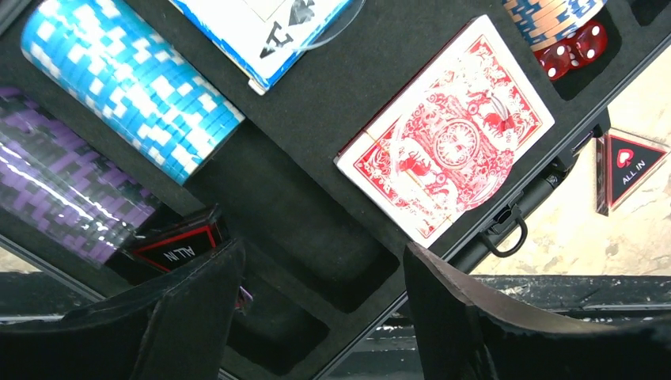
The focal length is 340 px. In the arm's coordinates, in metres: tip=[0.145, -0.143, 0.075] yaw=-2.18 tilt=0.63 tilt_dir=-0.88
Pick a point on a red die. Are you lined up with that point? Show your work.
Red die: pixel (553, 57)
Spot straight below the gripper: (312, 220)
Offset right in the picture ≈ 0.118 m
Offset up in the picture ≈ 0.084 m
Picture right, in the arm's axes = (cos(yaw), sin(yaw)) = (cos(-2.18), sin(-2.18)) = (-0.572, -0.820)
Picture up, in the arm's axes = (-sin(yaw), cos(yaw)) = (0.820, -0.572)
Move = offset right × picture right + offset up × picture up = 0.118 × (-0.572, -0.820) + 0.084 × (0.820, -0.572) = (0.001, -0.145) m
Target = tip + move = (0.145, -0.143) + (0.001, -0.145) = (0.146, -0.288) m
Distance to move = √(0.001² + (-0.145)²) = 0.145 m
Lined up (within 0.02 m)? 0.145 ≥ 0.02, so no
